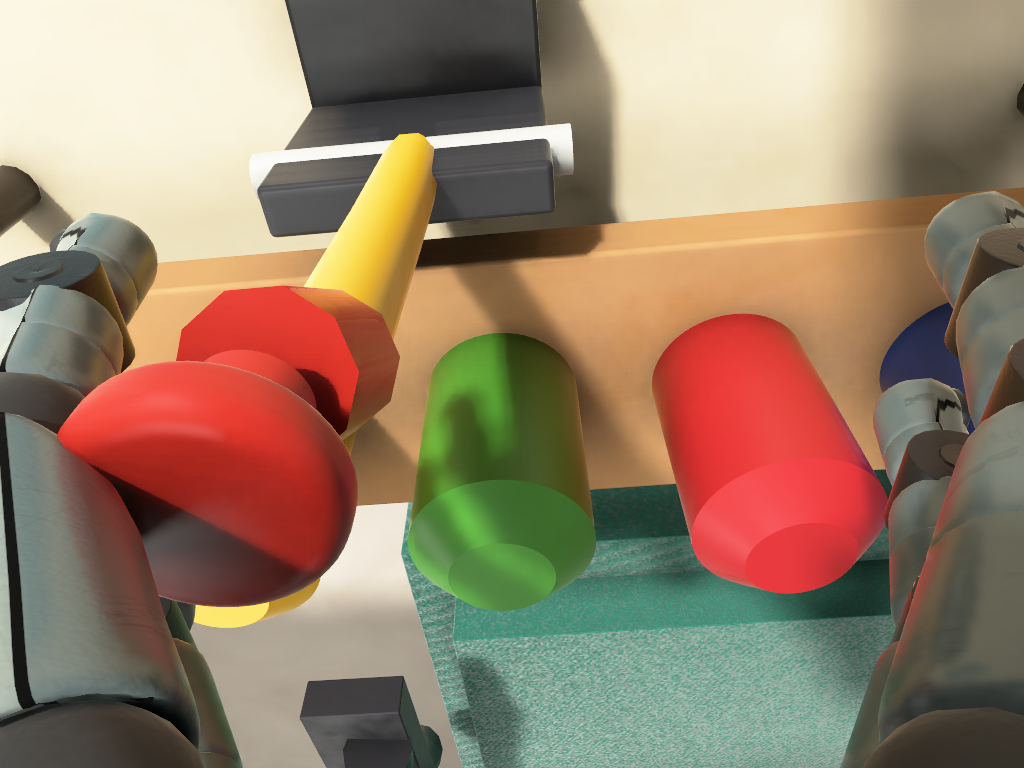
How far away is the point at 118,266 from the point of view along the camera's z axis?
0.114 metres

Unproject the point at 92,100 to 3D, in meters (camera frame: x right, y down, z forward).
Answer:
(-0.195, -0.132, 0.334)

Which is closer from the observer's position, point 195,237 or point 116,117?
point 116,117

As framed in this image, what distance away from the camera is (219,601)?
3.27 inches

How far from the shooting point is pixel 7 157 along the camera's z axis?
0.351 meters

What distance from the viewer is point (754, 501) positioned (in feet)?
0.687

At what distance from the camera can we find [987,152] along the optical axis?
0.353 metres

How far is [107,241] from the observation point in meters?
0.116

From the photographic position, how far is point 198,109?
0.337m

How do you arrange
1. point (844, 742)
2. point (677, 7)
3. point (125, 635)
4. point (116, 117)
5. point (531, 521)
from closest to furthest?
point (125, 635)
point (531, 521)
point (677, 7)
point (116, 117)
point (844, 742)

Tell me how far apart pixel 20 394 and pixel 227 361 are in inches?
0.84

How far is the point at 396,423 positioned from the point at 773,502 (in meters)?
0.155

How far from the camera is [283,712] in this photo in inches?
92.15

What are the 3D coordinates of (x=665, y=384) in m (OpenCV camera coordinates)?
(0.057, 0.000, 0.268)

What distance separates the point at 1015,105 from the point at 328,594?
1.912 metres

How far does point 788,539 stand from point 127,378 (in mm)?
188

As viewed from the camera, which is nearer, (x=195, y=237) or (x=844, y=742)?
(x=195, y=237)

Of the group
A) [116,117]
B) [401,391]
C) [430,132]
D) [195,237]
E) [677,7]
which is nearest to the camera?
[430,132]

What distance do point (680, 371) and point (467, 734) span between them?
3.580 feet

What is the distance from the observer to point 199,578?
0.081m

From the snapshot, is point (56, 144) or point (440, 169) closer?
point (440, 169)

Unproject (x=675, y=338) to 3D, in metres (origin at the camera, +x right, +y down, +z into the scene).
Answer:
(0.062, -0.017, 0.274)

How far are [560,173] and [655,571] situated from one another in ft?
2.526
